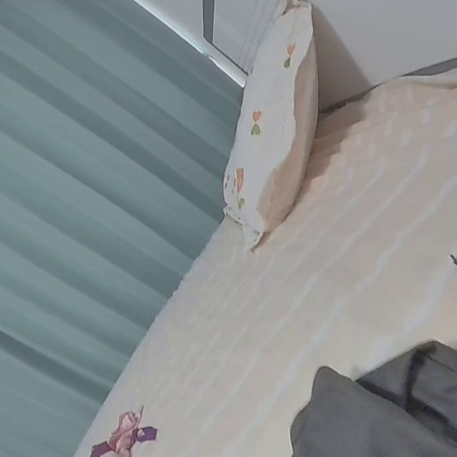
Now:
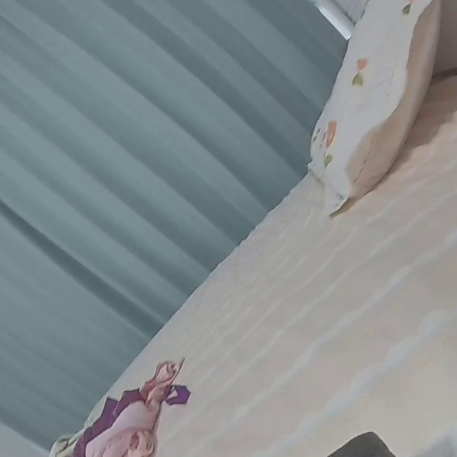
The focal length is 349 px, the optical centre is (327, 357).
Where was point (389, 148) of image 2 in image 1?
[291, 184]
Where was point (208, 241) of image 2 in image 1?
[141, 301]
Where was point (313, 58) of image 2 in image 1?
[214, 111]
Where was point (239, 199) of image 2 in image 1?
[164, 254]
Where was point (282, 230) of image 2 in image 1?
[212, 273]
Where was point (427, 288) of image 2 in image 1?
[333, 284]
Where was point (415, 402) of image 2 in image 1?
[335, 361]
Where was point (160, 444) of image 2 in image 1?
out of view
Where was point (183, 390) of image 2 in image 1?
[149, 429]
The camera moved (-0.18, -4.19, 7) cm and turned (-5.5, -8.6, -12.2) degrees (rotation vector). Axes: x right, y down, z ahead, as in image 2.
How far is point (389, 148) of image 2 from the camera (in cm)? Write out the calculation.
Match in image 1: (291, 184)
Lens distortion: too large to triangulate
Depth: about 45.5 cm
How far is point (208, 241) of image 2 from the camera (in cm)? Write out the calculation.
Match in image 1: (141, 301)
Lens distortion: too large to triangulate
Depth: about 150.3 cm
